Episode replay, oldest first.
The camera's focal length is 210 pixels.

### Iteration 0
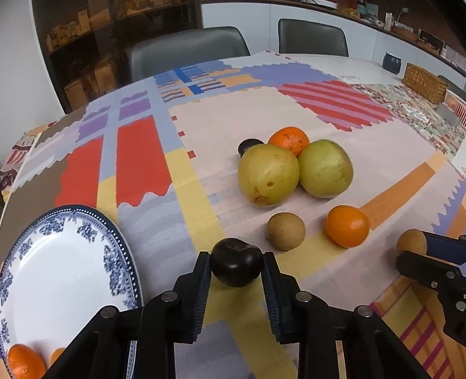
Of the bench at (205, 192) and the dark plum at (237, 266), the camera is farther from the bench.

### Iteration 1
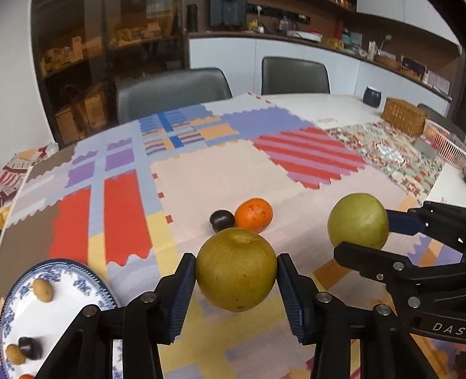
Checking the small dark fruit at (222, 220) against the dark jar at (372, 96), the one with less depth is the small dark fruit.
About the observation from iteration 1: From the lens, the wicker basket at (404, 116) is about 53.4 cm away.
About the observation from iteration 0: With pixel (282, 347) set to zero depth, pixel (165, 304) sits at -3.1 cm.
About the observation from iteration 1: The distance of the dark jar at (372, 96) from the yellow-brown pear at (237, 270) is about 100.6 cm.
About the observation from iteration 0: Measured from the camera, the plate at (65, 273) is 12.9 cm away.
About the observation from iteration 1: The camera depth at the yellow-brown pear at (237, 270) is 9.4 cm.
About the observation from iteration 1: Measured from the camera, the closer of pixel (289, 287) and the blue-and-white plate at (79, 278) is pixel (289, 287).
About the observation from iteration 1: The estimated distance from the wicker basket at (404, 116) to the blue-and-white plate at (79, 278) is 95.1 cm.
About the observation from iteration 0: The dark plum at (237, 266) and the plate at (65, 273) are 15.7 cm apart.
